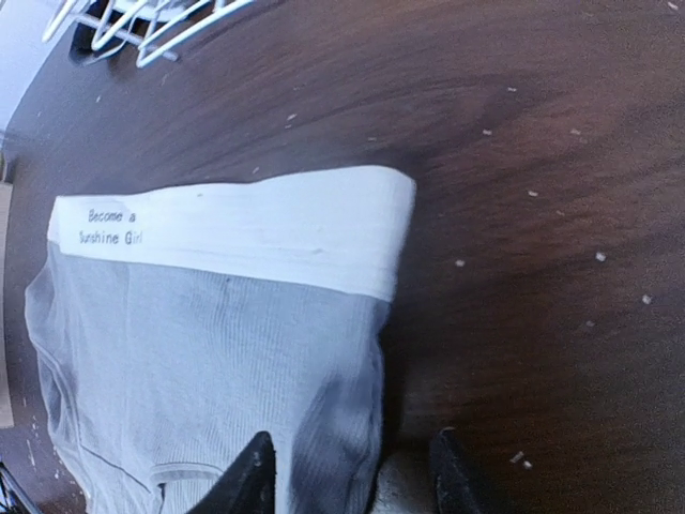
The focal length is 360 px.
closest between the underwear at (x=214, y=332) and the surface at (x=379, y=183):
the surface at (x=379, y=183)
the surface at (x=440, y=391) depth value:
96mm
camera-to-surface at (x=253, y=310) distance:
122mm
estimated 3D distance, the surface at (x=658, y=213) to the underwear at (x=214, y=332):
151mm
